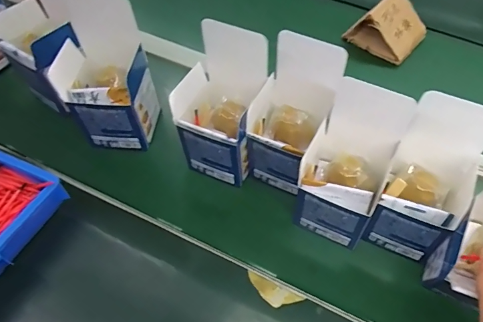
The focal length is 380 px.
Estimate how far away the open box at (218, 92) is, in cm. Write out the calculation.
Edge pixels: (231, 24), (200, 172)
Physical size ≈ 18.8 cm
Size in the image = sqrt((231 - 200)^2 + (172 - 24)^2) = 151 px
Depth = focal length * physical size / size in the image = 380 * 18.8 / 151 = 47.3 cm
